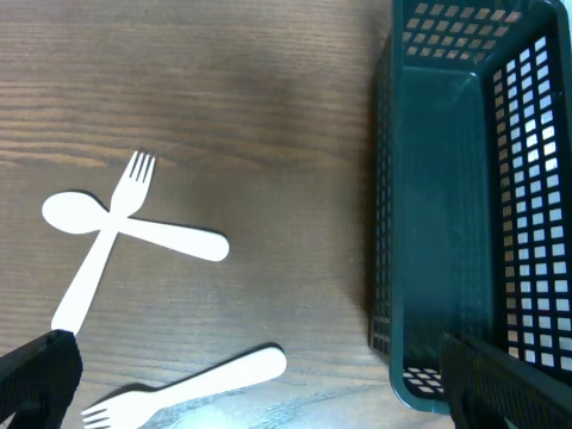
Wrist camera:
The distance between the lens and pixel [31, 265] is 299 mm.
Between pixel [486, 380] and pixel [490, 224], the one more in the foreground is pixel [486, 380].
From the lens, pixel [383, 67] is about 337 mm away.
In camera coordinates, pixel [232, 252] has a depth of 320 mm.
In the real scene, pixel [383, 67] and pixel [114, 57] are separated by 242 mm, point to point.
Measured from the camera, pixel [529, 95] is 320 mm away.
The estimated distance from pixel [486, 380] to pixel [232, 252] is 257 mm.
